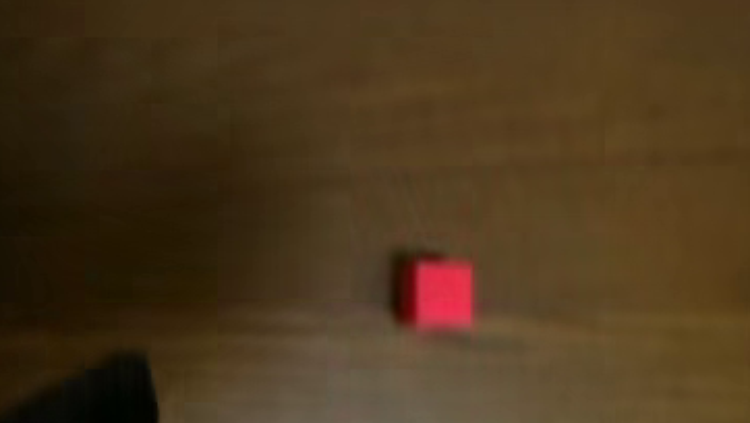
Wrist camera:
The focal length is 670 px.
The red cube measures 0.032m across.
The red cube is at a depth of 0.291m.
